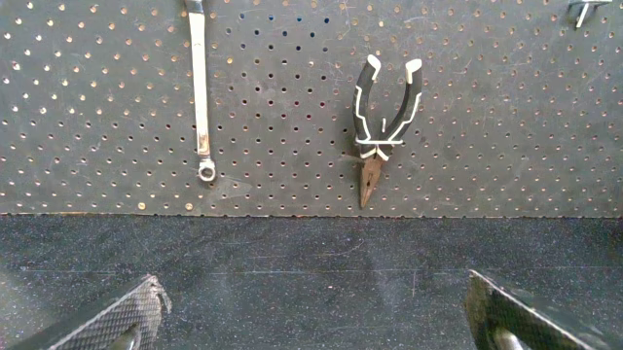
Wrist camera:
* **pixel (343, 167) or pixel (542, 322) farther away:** pixel (343, 167)
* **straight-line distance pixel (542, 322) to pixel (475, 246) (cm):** 31.0
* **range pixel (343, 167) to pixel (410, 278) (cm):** 13.0
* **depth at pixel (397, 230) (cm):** 35.4
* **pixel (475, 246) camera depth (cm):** 33.8
